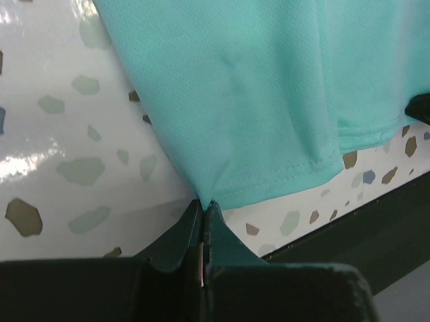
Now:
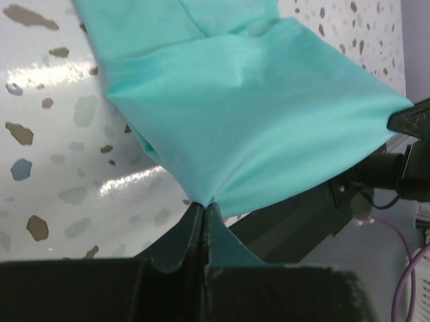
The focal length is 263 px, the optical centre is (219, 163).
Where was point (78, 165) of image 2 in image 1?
[88, 119]
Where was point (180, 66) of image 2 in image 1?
out of view
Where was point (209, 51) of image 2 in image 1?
out of view
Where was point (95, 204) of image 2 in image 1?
[118, 187]
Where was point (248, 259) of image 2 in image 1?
on the gripper
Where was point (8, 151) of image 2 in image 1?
out of view
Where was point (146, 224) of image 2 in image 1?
hidden
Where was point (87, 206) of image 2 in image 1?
[105, 188]
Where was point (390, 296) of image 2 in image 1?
out of view
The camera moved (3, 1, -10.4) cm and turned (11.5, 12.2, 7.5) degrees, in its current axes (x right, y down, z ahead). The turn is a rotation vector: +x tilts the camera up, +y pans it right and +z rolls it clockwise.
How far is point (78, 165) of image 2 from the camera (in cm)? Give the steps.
In image 1: (88, 119)
Lens distortion: small
With the camera's turn undone = (88, 119) rotated by (-11.5, -12.2, -7.5) degrees = (8, 194)
Parallax in x = 8 - 78 = -70 px
Pixels from centre = 8 - 219 = -211 px
Depth = (focal length * move right - pixels from centre * move ahead) / parallax = (263 * 3 - (-211) * (-10.4)) / (-70) = (789 - 2194.4) / (-70) = -1405.4 / (-70) = 20.1 cm
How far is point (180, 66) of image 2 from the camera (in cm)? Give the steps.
In image 1: out of view, so can't triangulate
Depth ~ 23.0 cm
